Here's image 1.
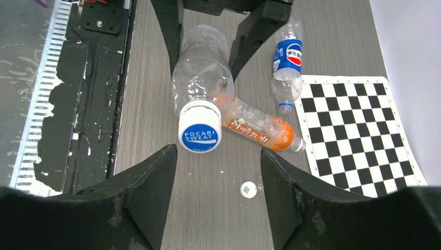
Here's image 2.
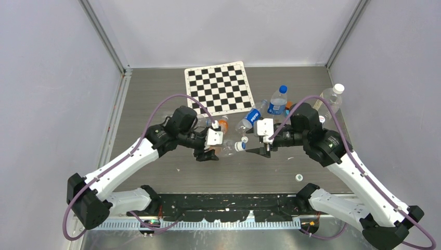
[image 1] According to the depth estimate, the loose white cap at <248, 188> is 16.9 in from the camera.
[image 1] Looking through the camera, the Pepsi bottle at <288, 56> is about 19.1 in away.
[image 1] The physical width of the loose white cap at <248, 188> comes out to 1.4 in.
